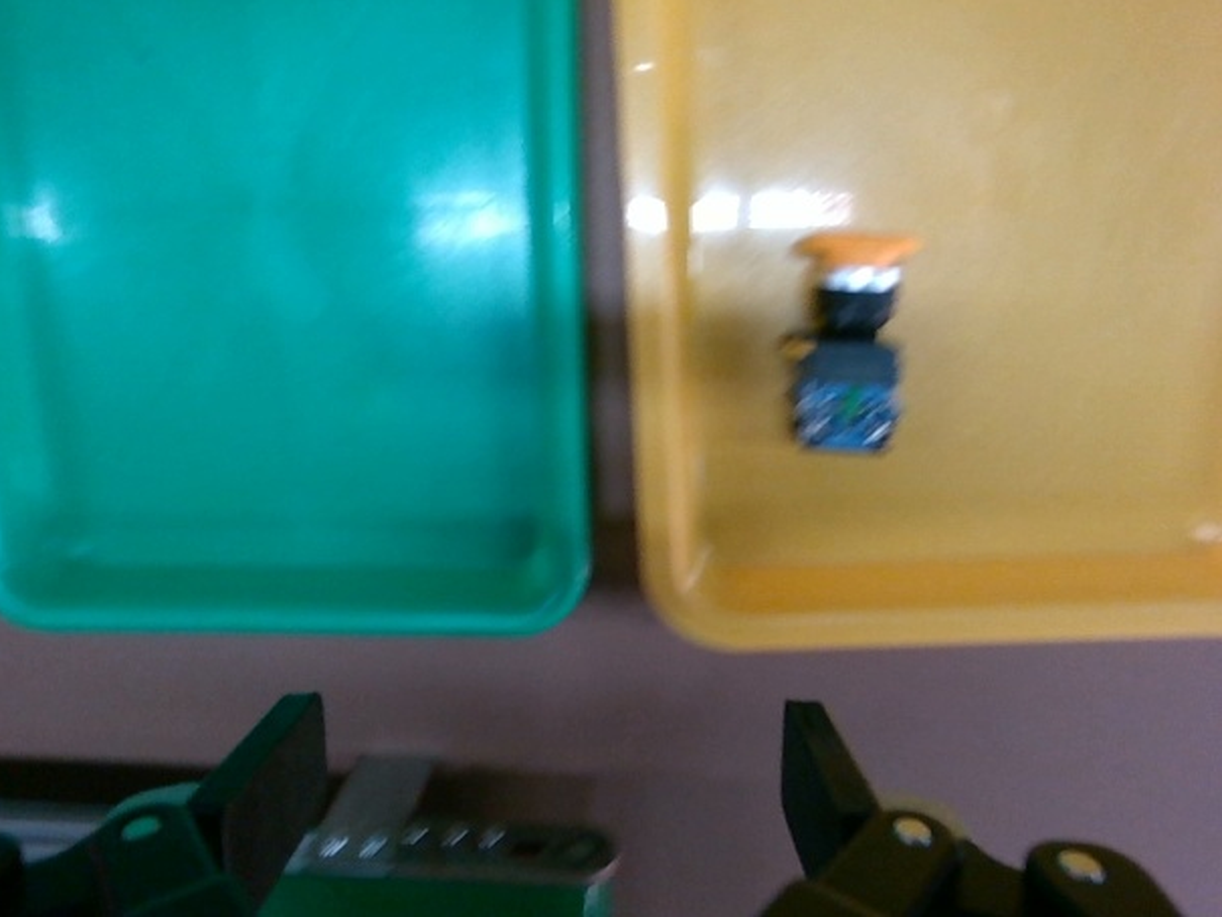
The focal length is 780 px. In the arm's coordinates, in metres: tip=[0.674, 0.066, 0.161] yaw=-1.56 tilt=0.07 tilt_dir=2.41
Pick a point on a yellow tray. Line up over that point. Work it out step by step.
Yellow tray: pixel (1033, 110)
Spot straight below the gripper: (601, 514)
Error right in the image ≈ 0.162 m
Error up in the image ≈ 0.153 m
Image right, in the arm's axes = (cos(yaw), sin(yaw)) = (cos(-1.56), sin(-1.56)) = (0.011, -1.000)
Image up, in the arm's axes = (-sin(yaw), cos(yaw)) = (1.000, 0.011)
Move = error right * image right + error up * image up = 0.162 * (0.011, -1.000) + 0.153 * (1.000, 0.011) = (0.155, -0.160) m
Goal = tip + move = (0.674, 0.066) + (0.155, -0.160) = (0.829, -0.094) m
Distance to move = sqrt(0.155^2 + (-0.160)^2) = 0.223 m
Lined up before moving (within 0.02 m)? 0.223 >= 0.02, so no
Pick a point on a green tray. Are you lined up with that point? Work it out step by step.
Green tray: pixel (273, 382)
Spot straight below the gripper: (601, 514)
Error right in the image ≈ -0.133 m
Error up in the image ≈ 0.055 m
Image right, in the arm's axes = (cos(yaw), sin(yaw)) = (cos(-1.56), sin(-1.56)) = (0.011, -1.000)
Image up, in the arm's axes = (-sin(yaw), cos(yaw)) = (1.000, 0.011)
Move = error right * image right + error up * image up = -0.133 * (0.011, -1.000) + 0.055 * (1.000, 0.011) = (0.054, 0.134) m
Goal = tip + move = (0.674, 0.066) + (0.054, 0.134) = (0.728, 0.200) m
Distance to move = sqrt(0.054^2 + 0.134^2) = 0.144 m
Lined up (within 0.02 m)? 0.144 >= 0.02, so no
